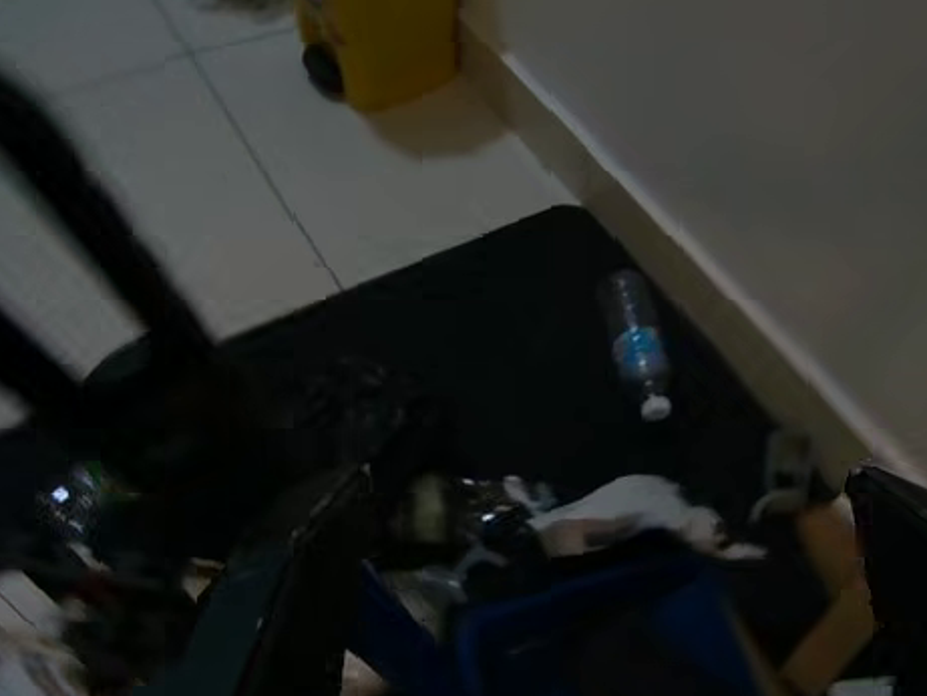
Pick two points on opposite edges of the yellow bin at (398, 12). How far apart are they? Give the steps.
Physical size ≈ 22.4 cm
Endpoints: (296, 11), (455, 14)
Size in pixels = sqrt((455 - 296)^2 + (14 - 11)^2) = 159 px
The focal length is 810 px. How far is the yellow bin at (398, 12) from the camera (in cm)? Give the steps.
Distance = focal length * physical size / size in pixels = 810 * 22.4 / 159 = 114.1 cm
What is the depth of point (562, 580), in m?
0.788
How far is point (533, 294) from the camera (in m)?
0.984
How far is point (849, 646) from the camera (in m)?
0.758
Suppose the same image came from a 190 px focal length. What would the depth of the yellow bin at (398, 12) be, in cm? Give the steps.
Distance = focal length * physical size / size in pixels = 190 * 22.4 / 159 = 26.8 cm
